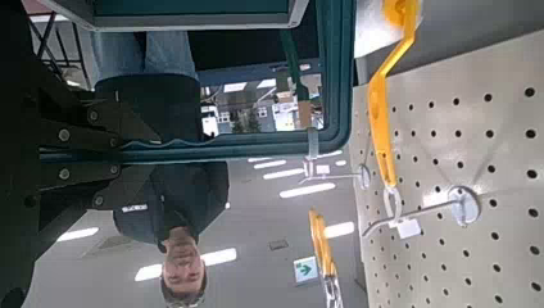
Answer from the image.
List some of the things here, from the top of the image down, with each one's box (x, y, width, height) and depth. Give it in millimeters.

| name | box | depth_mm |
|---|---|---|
| yellow plastic tool | [368, 0, 52, 187] | 184 |
| white pegboard | [349, 32, 195, 276] | 232 |
| ceiling light | [263, 168, 41, 12] | 4717 |
| ceiling light | [280, 182, 56, 17] | 4384 |
| metal pegboard hook | [362, 186, 119, 51] | 252 |
| yellow plastic tool | [309, 209, 27, 68] | 412 |
| ceiling light | [325, 222, 29, 17] | 3757 |
| ceiling light | [201, 248, 36, 18] | 3469 |
| ceiling light | [135, 264, 27, 17] | 3472 |

